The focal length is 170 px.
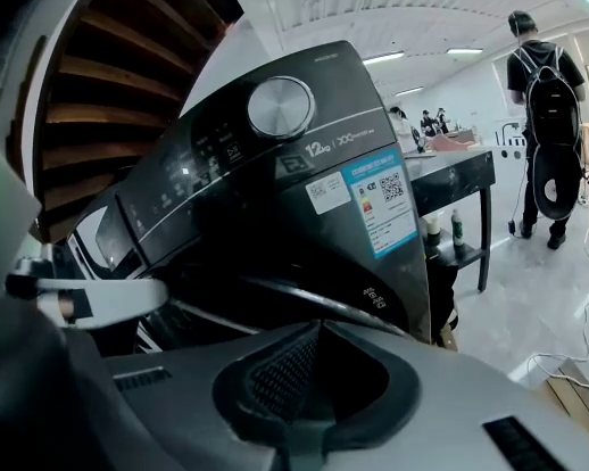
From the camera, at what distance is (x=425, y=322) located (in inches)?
9.23

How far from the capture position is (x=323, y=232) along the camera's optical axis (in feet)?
0.603

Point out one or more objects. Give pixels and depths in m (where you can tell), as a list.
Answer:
- blue sticker [381, 209]: 0.171 m
- backpack [547, 115]
- round knob [279, 106]: 0.137 m

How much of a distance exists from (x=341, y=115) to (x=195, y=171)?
0.553 feet

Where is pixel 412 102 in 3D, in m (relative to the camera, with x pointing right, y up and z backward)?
(3.592, 4.319, -3.865)

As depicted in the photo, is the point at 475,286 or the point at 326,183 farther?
the point at 475,286

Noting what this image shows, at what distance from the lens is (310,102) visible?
13.3 centimetres

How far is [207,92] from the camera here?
0.152 meters

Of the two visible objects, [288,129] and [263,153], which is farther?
[263,153]

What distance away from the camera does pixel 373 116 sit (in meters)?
0.143

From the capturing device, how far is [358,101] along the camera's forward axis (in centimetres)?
14.0

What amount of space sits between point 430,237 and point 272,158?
3.927 ft

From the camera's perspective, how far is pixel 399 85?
376.0 cm

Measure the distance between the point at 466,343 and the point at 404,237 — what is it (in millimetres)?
1015

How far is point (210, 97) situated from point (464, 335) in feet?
4.267

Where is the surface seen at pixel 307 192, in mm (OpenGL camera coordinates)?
(13, 44, -172)

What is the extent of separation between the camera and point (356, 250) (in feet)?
0.618

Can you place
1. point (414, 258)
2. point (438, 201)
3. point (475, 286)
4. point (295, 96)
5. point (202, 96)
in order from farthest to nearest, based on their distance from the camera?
point (475, 286) > point (438, 201) > point (414, 258) > point (202, 96) > point (295, 96)
